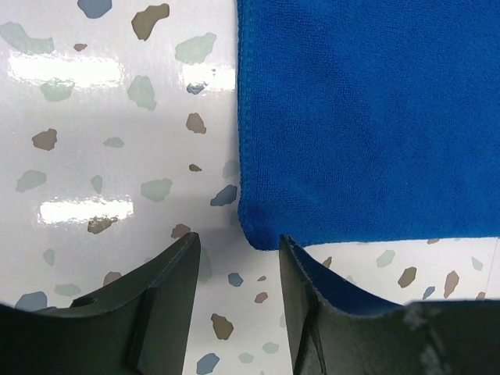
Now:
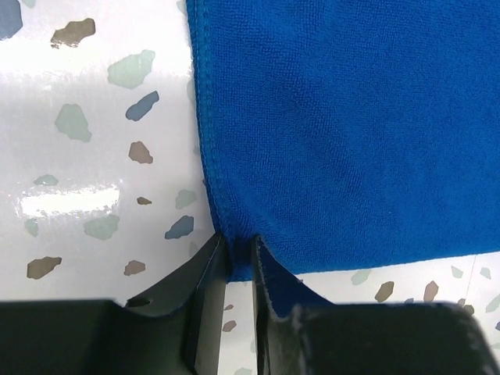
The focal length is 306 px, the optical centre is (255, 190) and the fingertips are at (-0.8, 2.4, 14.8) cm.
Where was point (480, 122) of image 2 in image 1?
[495, 104]
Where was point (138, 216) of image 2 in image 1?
[189, 181]
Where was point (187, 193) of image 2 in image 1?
[233, 163]
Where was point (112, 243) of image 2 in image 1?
[164, 206]
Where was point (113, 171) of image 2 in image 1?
[171, 138]
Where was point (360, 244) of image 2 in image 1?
[380, 215]
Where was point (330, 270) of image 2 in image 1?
[352, 240]
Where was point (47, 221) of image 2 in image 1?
[110, 180]
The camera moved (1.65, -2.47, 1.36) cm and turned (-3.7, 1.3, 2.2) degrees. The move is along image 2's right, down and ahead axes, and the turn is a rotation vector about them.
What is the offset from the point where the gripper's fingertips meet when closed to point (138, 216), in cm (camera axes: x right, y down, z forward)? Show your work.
In image 1: (189, 181)
Lens distortion: small
Corrected for the turn = (189, 181) rotated by (3.7, -1.3, -2.2) degrees = (181, 164)
Parallax in y = 164 - 216 = -52 px
Pixels from centre = 164 - 190 = -26 px
Depth = (focal length * move down - pixels from centre * move ahead) / parallax = (306 * (-2.47) - (-26) * 1.36) / (-52) = (-755.82 - (-35.36)) / (-52) = -720.46 / (-52) = 13.9 cm
Right of the camera = (x - centre x) * depth / focal length = (138 - 255) * 13.9 / 306 = -5.3 cm
Down from the camera = (y - centre y) * depth / focal length = (216 - 190) * 13.9 / 306 = 1.2 cm
From the fingertips = (right, down, depth) - fingertips = (-5.3, 1.2, 13.9) - (-0.8, 2.4, 14.8) = (-4.5, -1.2, -0.9) cm
Between the fingers? maybe
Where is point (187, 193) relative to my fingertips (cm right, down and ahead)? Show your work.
In image 1: (233, 163)
Lens distortion: small
Corrected for the turn = (233, 163) rotated by (3.7, -1.3, -2.2) degrees = (224, 144)
Parallax in y = 144 - 193 = -49 px
Pixels from centre = 144 - 190 = -46 px
Depth = (focal length * move down - pixels from centre * move ahead) / parallax = (306 * (-2.47) - (-46) * 1.36) / (-49) = (-755.82 - (-62.56)) / (-49) = -693.26 / (-49) = 14.1 cm
Right of the camera = (x - centre x) * depth / focal length = (187 - 255) * 14.1 / 306 = -3.1 cm
Down from the camera = (y - centre y) * depth / focal length = (193 - 190) * 14.1 / 306 = 0.1 cm
From the fingertips = (right, down, depth) - fingertips = (-3.1, 0.1, 14.1) - (-0.8, 2.4, 14.8) = (-2.3, -2.3, -0.7) cm
Between the fingers? no
